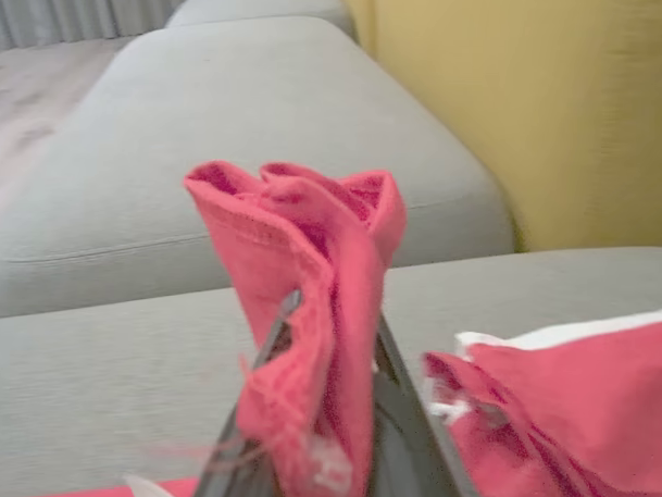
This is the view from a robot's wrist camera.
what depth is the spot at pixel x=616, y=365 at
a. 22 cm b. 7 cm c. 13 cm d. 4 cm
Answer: a
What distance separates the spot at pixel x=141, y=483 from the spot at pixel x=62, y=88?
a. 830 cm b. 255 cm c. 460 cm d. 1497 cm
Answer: b
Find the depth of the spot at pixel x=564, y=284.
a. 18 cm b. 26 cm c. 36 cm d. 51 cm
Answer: c
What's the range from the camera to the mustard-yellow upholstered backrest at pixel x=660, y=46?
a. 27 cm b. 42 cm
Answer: b
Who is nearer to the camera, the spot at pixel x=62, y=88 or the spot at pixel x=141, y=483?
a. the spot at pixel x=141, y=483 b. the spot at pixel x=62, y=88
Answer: a
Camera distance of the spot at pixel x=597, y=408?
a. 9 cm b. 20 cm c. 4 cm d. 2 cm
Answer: b
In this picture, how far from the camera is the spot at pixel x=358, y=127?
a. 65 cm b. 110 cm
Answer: a
